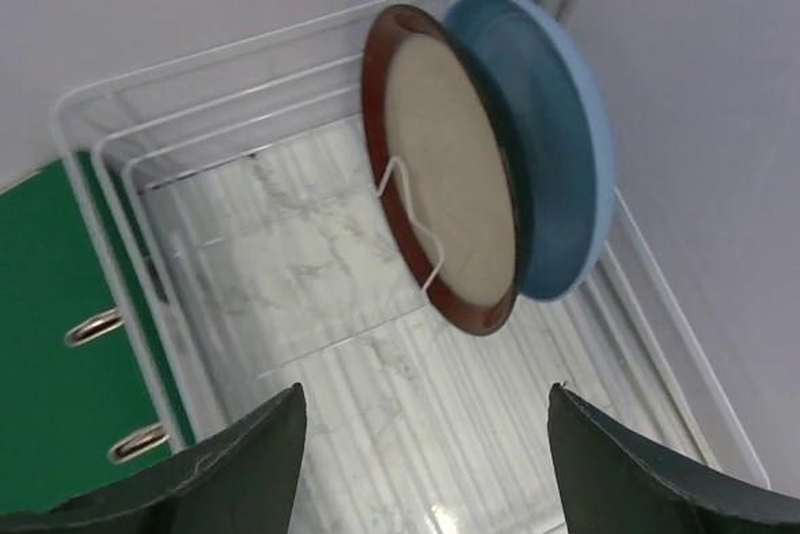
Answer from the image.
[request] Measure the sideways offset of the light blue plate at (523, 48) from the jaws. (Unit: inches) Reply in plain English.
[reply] The side offset from the fingertips to the light blue plate at (523, 48) works out to 2 in to the right.
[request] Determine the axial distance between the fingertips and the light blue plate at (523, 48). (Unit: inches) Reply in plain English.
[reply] The remaining forward travel before the fingers are even with the light blue plate at (523, 48) is 9 in.
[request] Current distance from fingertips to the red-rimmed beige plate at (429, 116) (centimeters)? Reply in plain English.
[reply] The Euclidean distance from the gripper fingertips to the red-rimmed beige plate at (429, 116) is 23 cm.
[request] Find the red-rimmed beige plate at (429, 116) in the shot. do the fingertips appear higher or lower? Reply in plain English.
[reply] The fingertips are lower in the shot.
